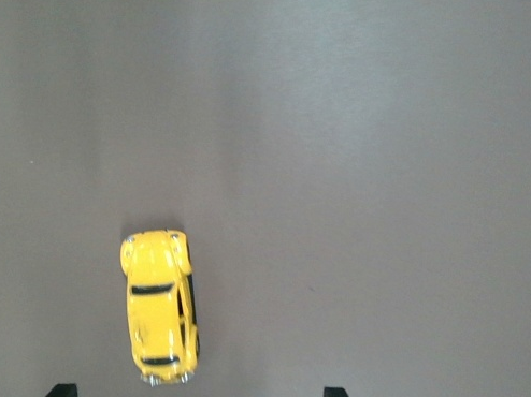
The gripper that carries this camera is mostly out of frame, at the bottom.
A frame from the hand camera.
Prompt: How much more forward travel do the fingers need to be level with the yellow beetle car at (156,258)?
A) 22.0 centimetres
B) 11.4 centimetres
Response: B

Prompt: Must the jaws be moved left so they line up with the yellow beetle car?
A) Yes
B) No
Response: A

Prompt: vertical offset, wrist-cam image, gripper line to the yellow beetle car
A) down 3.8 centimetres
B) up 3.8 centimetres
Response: B

